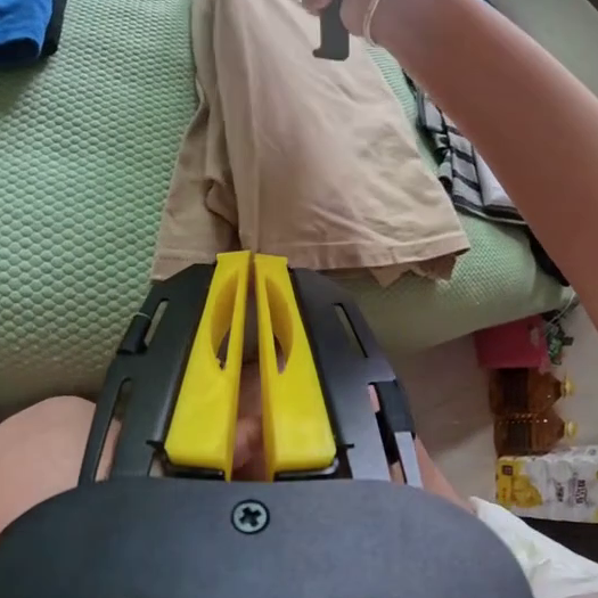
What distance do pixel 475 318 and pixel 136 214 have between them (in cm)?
62.8

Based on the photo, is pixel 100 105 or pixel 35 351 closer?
pixel 35 351

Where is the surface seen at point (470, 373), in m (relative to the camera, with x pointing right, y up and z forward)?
(0.968, -0.419, 1.647)

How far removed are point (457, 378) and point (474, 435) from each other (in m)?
0.383

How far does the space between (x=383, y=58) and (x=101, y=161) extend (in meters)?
0.636

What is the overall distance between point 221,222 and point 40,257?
167 mm

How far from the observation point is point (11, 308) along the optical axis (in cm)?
18.9

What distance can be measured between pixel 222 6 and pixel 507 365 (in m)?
1.918

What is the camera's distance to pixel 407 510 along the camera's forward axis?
0.174 feet

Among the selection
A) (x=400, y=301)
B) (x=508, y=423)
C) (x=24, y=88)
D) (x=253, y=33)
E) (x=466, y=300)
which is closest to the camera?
(x=24, y=88)

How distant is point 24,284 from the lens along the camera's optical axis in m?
0.195

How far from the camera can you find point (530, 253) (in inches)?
27.12

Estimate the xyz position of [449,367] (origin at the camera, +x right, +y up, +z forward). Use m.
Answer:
(0.778, -0.354, 1.549)

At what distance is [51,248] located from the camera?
0.687ft

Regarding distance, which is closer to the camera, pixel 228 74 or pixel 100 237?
pixel 100 237

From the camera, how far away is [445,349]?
1.560m

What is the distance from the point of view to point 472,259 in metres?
0.526

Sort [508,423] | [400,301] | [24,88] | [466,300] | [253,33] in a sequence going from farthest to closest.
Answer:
[508,423]
[466,300]
[400,301]
[253,33]
[24,88]

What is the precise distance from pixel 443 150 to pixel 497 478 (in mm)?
2064

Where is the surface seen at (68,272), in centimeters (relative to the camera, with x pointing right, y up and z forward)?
(-18.8, 1.9, 21.8)

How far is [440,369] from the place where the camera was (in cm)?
150.6

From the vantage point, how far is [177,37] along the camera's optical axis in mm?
293
